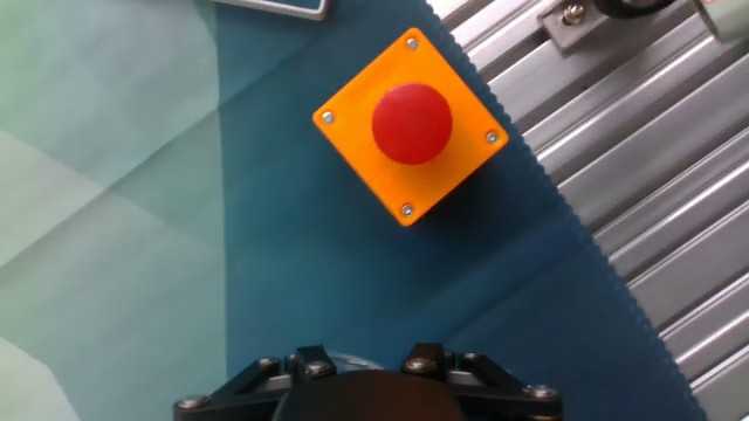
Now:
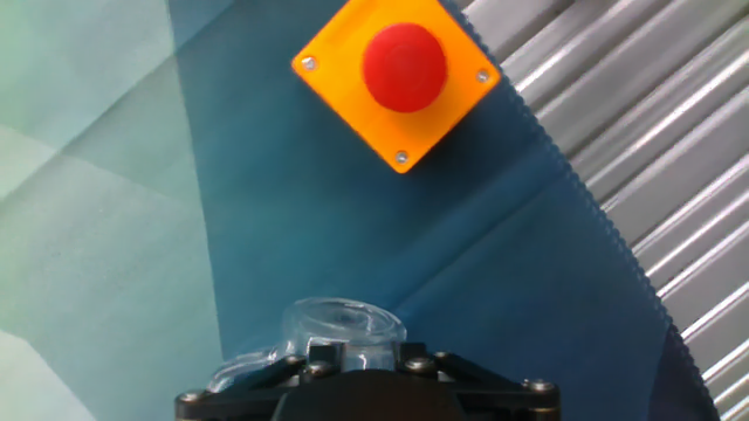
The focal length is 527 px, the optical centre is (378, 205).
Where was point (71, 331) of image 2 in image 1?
[91, 359]
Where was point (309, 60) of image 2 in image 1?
[328, 114]
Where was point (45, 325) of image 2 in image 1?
[68, 351]
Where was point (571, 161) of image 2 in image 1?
[594, 234]
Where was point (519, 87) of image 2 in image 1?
[540, 156]
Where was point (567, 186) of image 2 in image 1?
[587, 257]
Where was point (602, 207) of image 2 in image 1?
[627, 283]
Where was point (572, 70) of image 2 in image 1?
[594, 143]
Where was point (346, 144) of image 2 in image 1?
[366, 200]
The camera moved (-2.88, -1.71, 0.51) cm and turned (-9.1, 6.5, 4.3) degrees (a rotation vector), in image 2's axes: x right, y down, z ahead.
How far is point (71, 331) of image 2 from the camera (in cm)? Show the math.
In image 1: (91, 359)
Lens distortion: small
Without the rotation = (91, 359) rotated by (9.1, -6.5, -4.3) degrees = (31, 303)
Disparity in x = 31 - 71 = -40 px
Pixels from centre = 31 - 378 = -347 px
Depth = (focal length * move right - pixels from centre * move ahead) / disparity = (527 * (-2.88) - (-347) * 0.51) / (-40) = (-1517.76 - (-176.97)) / (-40) = -1340.79 / (-40) = 33.5 cm
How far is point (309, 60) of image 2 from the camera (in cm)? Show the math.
In image 1: (328, 114)
Lens distortion: small
Without the rotation = (328, 114) rotated by (9.1, -6.5, -4.3) degrees = (253, 29)
Disparity in x = 253 - 309 = -56 px
Pixels from centre = 253 - 378 = -125 px
Depth = (focal length * move right - pixels from centre * move ahead) / disparity = (527 * (-2.88) - (-125) * 0.51) / (-56) = (-1517.76 - (-63.75)) / (-56) = -1454.01 / (-56) = 26.0 cm
